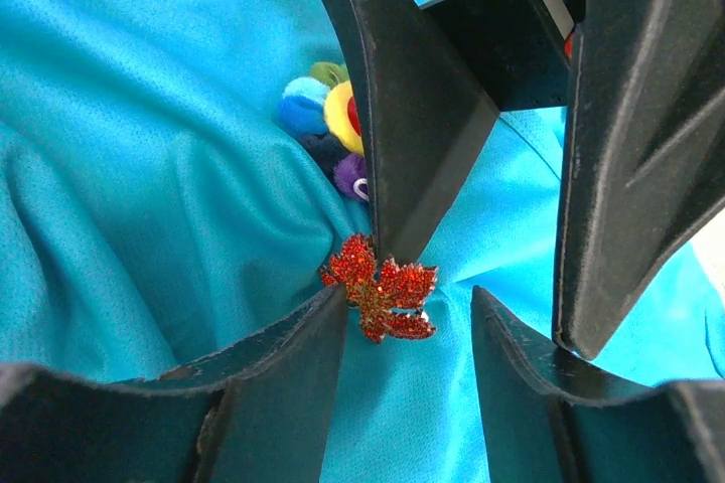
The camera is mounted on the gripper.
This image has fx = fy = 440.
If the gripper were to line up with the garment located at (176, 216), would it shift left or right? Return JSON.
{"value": "left"}
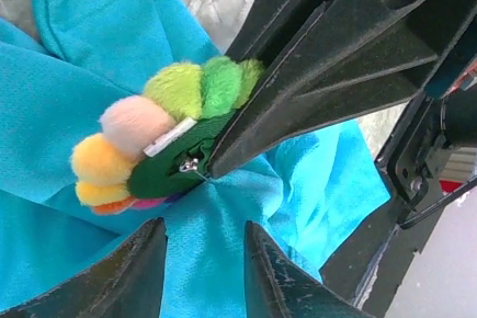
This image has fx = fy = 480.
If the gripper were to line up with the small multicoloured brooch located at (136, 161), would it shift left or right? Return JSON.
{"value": "left"}
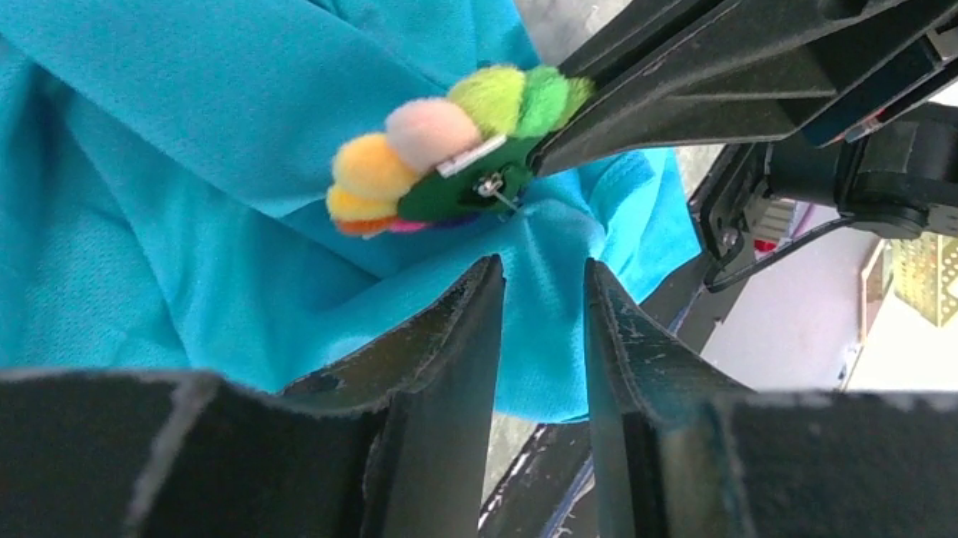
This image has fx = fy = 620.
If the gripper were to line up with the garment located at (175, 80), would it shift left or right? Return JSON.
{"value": "left"}
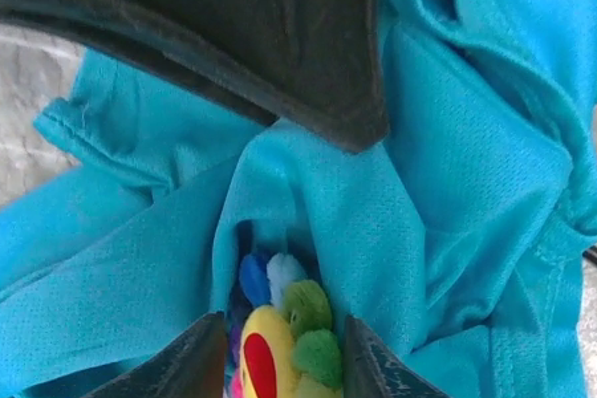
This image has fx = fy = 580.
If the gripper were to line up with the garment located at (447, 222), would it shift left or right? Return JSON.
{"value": "right"}
